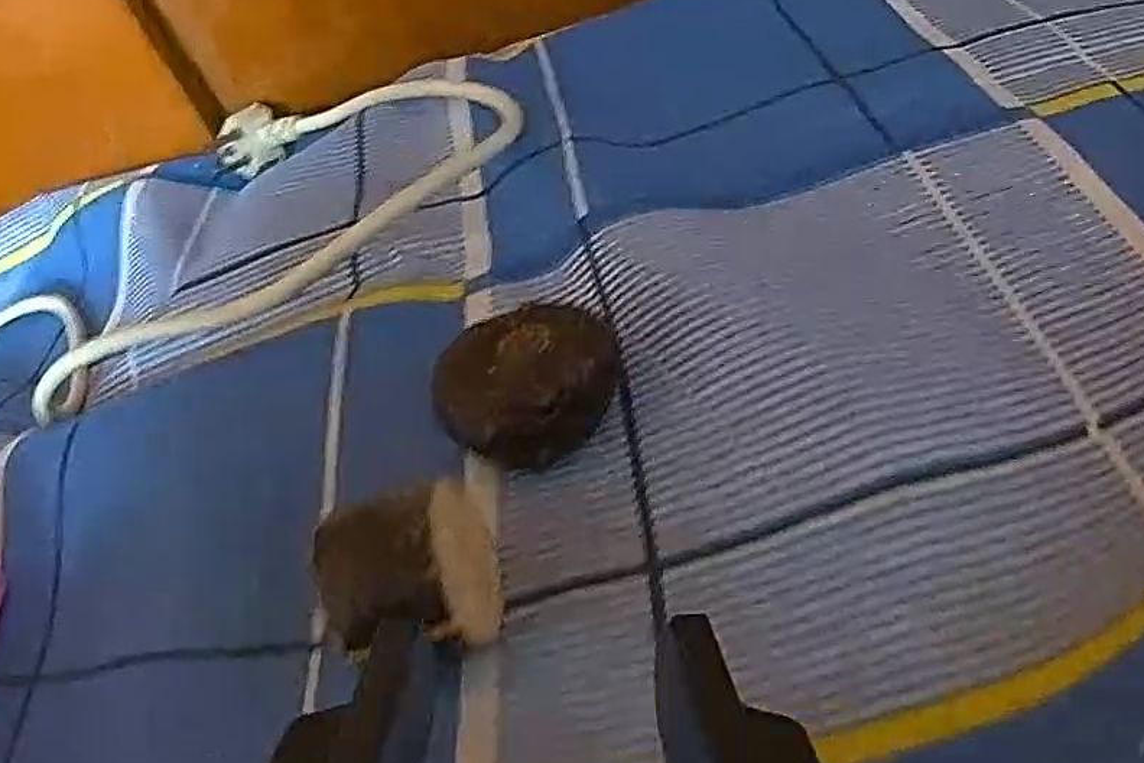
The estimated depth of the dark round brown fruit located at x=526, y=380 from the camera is 194 mm.
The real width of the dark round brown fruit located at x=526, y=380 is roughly 40 mm.
